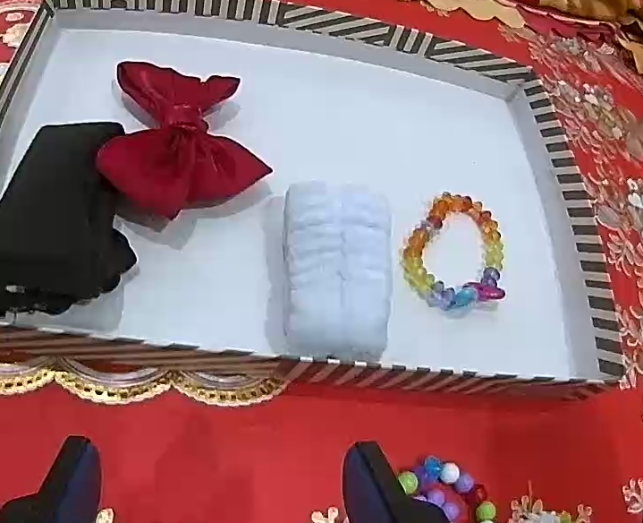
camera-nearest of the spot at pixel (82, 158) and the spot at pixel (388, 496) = spot at pixel (388, 496)
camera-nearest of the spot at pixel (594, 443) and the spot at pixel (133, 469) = spot at pixel (133, 469)
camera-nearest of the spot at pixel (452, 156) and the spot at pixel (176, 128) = spot at pixel (176, 128)
